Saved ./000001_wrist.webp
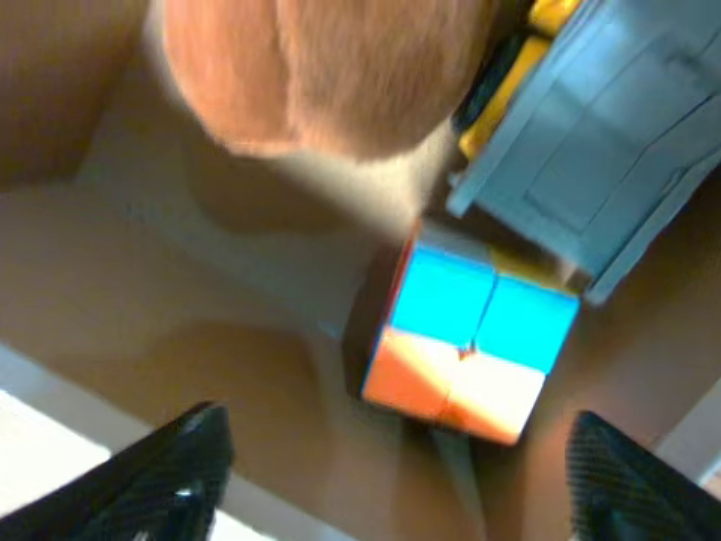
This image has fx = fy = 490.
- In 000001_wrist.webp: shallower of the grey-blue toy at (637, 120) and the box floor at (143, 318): the grey-blue toy
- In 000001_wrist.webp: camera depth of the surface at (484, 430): 142 mm
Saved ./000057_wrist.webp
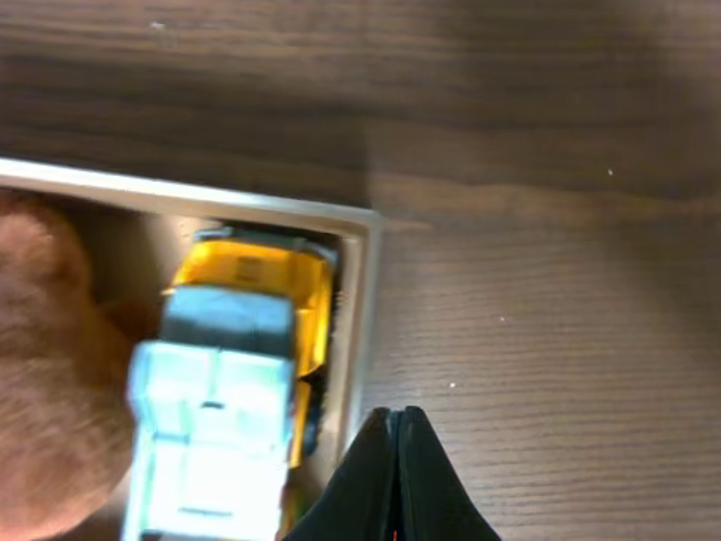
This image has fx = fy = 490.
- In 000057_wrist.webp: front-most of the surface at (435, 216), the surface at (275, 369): the surface at (275, 369)
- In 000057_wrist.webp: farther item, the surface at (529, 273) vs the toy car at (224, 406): the surface at (529, 273)
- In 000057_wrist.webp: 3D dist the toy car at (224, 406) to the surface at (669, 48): 249 mm
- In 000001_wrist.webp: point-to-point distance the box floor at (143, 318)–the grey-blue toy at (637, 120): 138 mm
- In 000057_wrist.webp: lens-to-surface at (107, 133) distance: 220 mm
